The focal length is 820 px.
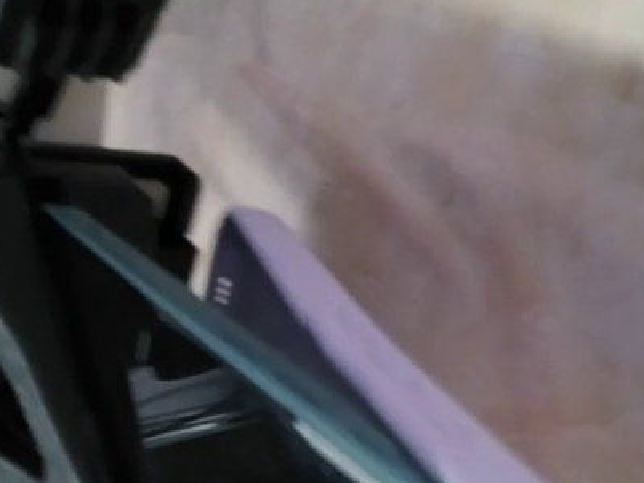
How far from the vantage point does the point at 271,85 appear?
283 millimetres

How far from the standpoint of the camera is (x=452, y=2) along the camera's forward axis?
7.89 inches

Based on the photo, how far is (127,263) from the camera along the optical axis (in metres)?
0.133

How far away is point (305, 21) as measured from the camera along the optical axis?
0.879 feet

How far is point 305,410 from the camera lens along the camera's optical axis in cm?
8.8

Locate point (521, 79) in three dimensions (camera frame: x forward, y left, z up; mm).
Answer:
(176, -44, 36)

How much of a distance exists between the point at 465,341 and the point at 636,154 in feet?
0.193

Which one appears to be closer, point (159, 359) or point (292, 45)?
point (159, 359)

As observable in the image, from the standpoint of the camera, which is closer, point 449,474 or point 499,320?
point 449,474

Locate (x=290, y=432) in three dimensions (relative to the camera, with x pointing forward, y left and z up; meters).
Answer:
(0.090, 0.004, -0.021)

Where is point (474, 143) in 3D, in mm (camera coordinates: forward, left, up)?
(187, -35, 23)

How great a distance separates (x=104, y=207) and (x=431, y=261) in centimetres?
7.7

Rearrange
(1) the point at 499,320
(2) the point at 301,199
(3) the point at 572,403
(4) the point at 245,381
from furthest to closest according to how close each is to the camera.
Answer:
(2) the point at 301,199
(1) the point at 499,320
(3) the point at 572,403
(4) the point at 245,381

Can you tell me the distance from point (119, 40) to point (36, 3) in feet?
0.063

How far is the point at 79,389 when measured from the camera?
14.0 cm

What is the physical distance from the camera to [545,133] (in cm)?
16.8

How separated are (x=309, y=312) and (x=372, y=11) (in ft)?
0.433

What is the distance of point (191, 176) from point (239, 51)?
10.9cm

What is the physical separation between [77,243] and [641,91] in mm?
109

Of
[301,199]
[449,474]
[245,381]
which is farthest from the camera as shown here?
[301,199]

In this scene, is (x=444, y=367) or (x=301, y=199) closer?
(x=444, y=367)

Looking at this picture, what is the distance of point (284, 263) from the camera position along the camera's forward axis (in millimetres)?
151

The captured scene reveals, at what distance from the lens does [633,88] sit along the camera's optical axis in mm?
149
